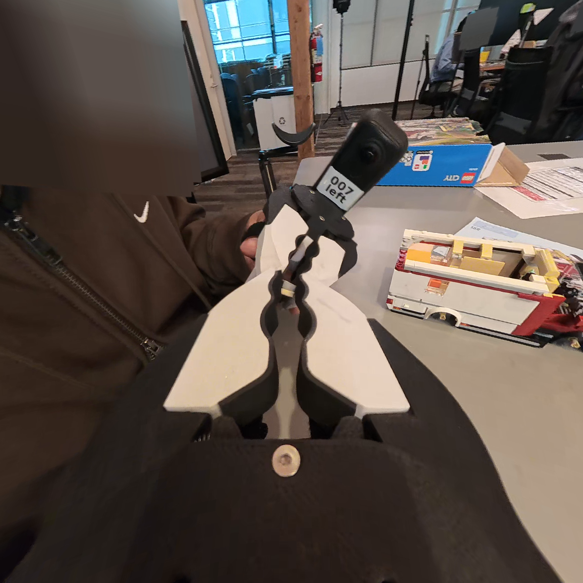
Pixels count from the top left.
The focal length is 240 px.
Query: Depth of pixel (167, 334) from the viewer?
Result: It's about 25.4 cm away.
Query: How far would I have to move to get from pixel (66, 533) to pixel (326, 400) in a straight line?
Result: Around 5.7 cm, point to point.
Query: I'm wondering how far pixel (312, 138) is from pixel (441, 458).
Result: They're about 320.7 cm apart.
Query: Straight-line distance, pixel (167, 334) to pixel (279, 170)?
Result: It comes to 323.2 cm.
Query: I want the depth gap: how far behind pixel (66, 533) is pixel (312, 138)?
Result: Roughly 269.2 cm farther from the camera.
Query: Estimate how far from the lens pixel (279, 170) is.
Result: 308.0 cm.
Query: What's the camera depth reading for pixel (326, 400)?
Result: 6.8 cm, roughly.
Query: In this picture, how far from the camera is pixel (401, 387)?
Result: Depth: 6.9 cm.
